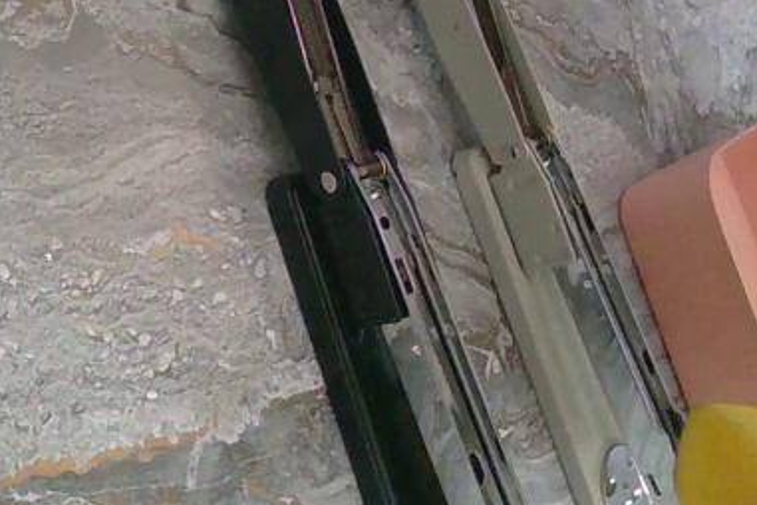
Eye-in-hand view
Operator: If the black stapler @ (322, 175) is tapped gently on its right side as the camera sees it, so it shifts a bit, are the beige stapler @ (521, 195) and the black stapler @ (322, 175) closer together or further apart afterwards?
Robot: further apart
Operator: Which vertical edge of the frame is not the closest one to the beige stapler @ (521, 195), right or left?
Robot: left
